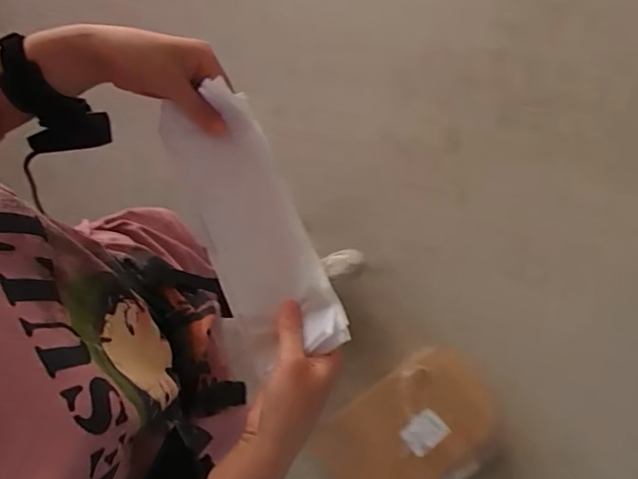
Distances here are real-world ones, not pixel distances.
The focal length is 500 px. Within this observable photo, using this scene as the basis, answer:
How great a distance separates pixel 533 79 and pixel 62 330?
6.307ft

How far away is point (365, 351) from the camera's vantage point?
1437 mm

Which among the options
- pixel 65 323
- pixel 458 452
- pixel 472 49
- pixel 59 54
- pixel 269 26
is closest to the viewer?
pixel 65 323

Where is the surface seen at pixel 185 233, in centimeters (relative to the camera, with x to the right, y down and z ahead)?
(-20.7, -0.9, 77.2)

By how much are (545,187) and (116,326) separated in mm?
1789

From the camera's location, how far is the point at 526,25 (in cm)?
185.6

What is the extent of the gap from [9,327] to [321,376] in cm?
21.7

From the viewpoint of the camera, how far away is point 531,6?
6.082 feet

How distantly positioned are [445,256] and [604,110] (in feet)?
3.318

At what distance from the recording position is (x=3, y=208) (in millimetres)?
298

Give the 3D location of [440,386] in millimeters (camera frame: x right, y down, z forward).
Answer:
(338, 411, 1376)

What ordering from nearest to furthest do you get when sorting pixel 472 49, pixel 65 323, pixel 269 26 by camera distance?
1. pixel 65 323
2. pixel 472 49
3. pixel 269 26

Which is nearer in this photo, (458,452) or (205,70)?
(205,70)

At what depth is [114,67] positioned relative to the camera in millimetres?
417

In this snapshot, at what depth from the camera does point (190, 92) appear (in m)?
0.425

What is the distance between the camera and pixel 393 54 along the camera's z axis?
1.827 meters

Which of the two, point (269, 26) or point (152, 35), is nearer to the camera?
point (152, 35)

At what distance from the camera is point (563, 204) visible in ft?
6.140

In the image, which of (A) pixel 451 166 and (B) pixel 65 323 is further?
(A) pixel 451 166

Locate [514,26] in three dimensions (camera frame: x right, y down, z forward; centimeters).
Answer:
(73.2, -79.8, 184.6)

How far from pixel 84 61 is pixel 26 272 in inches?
8.10

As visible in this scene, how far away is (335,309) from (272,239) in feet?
0.258

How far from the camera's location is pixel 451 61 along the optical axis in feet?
5.678
